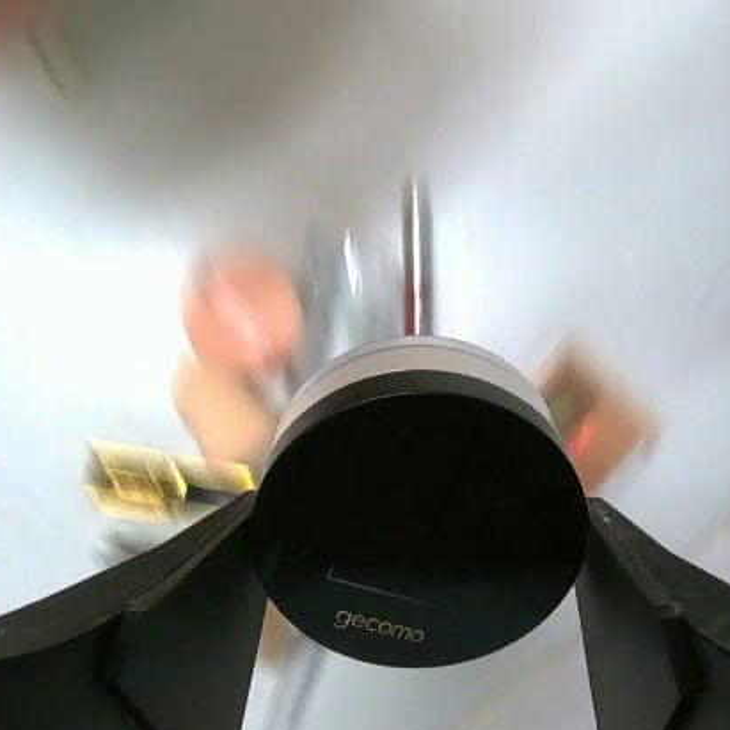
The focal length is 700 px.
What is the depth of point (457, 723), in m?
0.361
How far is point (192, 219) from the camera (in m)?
0.343
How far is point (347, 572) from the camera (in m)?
0.134
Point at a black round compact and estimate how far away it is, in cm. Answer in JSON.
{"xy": [420, 523], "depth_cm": 13.2}
